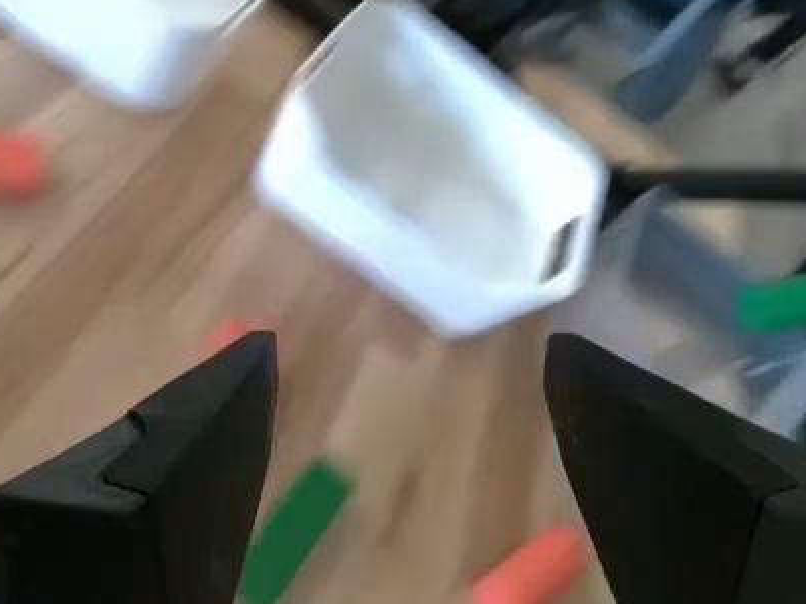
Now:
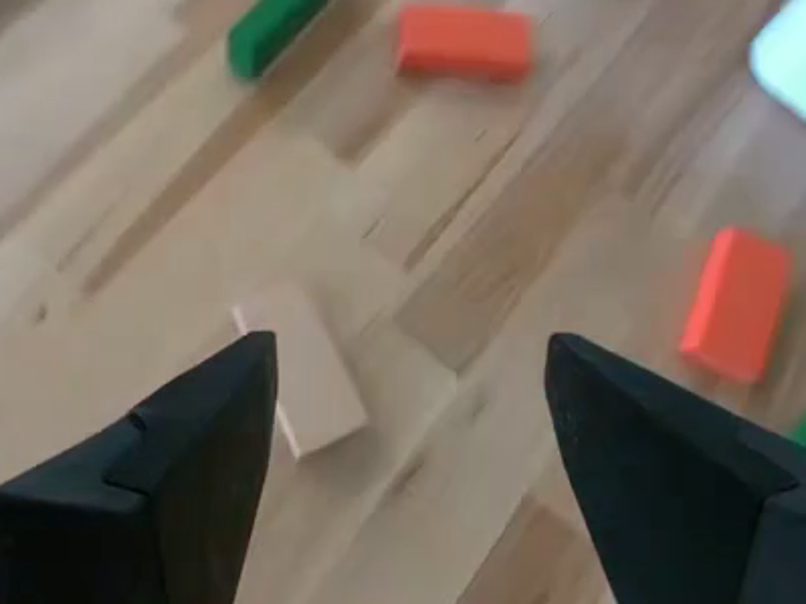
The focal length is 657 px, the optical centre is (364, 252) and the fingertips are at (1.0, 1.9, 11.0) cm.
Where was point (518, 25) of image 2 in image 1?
[28, 149]
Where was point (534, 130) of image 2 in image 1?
[45, 246]
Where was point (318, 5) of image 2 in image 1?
out of view
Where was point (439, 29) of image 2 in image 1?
out of view
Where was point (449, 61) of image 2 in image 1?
out of view
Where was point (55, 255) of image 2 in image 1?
out of view
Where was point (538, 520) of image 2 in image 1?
out of view
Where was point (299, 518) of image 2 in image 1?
out of view
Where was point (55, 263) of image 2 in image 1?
out of view
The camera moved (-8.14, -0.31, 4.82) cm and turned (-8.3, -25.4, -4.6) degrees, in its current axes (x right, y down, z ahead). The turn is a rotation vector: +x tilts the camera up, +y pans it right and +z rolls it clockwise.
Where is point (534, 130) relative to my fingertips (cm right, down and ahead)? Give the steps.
In image 1: (45, 246)
Lens distortion: small
Corrected for the turn = (45, 246) rotated by (8.3, 25.4, 4.6) degrees = (362, 142)
Shift in x = 362 − 534 = -172 px
Pixels from centre = 362 − 364 = -2 px
Depth = (focal length × move right − pixels from centre × move ahead) ÷ shift = (657 × (-8.14) − (-2) × 4.82) ÷ (-172) = (-5347.98 − (-9.64)) ÷ (-172) = -5338.34 ÷ (-172) = 31.0 cm
Right of the camera = (x − centre x) × depth ÷ focal length = (534 − 364) × 31.0 ÷ 657 = 8.0 cm
Down from the camera = (y − centre y) × depth ÷ focal length = (130 − 252) × 31.0 ÷ 657 = -5.8 cm
Offset = (right, down, depth) − fingertips = (8.0, -5.8, 31.0) − (1.0, 1.9, 11.0) = (7.0, -7.7, 20.0) cm
Between the fingers? no
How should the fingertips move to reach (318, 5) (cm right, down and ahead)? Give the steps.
In image 1: out of view, so can't triangulate
Depth by eye ≈ 30.5 cm
Right of the camera = (x − centre x) × depth ÷ focal length = (318 − 364) × 30.5 ÷ 657 = -2.1 cm
Down from the camera = (y − centre y) × depth ÷ focal length = (5 − 252) × 30.5 ÷ 657 = -11.5 cm
Offset = (right, down, depth) − fingertips = (-2.1, -11.5, 30.5) − (1.0, 1.9, 11.0) = (-3.1, -13.4, 19.5) cm
Between the fingers? no
